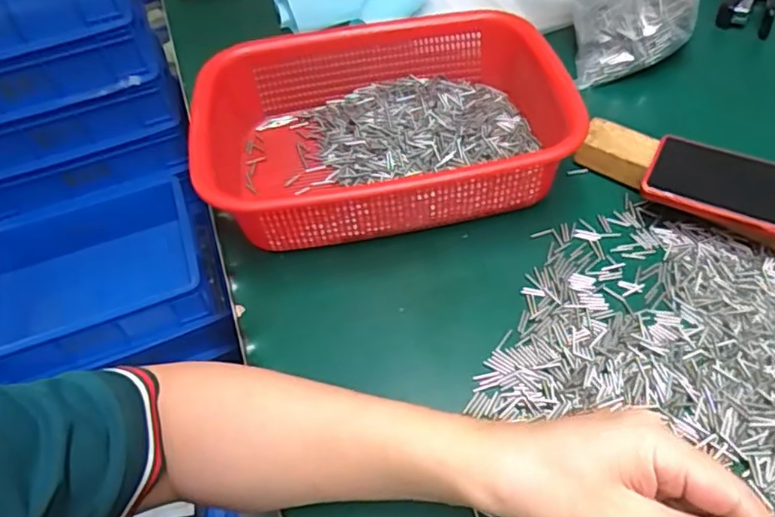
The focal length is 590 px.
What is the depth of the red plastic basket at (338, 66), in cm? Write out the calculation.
Opposite edges: (187, 156), (585, 104)
Real size ~ 33.4 cm
Apparent size = sqrt((585 - 187)**2 + (156 - 104)**2) = 401 px
Depth = focal length * real size / apparent size = 590 * 33.4 / 401 = 49.1 cm
